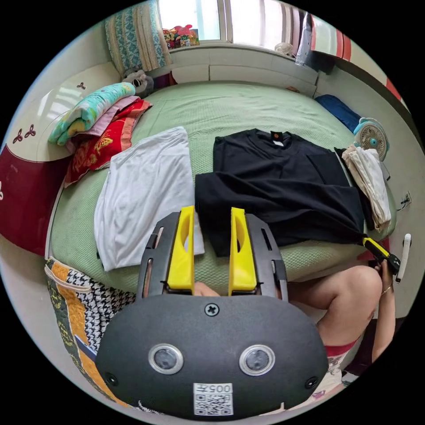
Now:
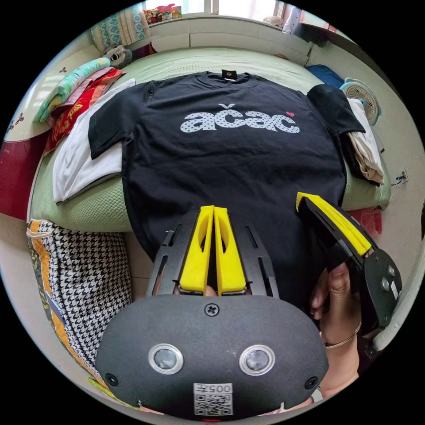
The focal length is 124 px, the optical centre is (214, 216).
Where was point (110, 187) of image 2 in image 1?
hidden
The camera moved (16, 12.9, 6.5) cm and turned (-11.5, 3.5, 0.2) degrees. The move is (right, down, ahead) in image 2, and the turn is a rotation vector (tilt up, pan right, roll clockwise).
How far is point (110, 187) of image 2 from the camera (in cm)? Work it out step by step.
In image 1: hidden, so can't triangulate
Depth ≈ 22.0 cm
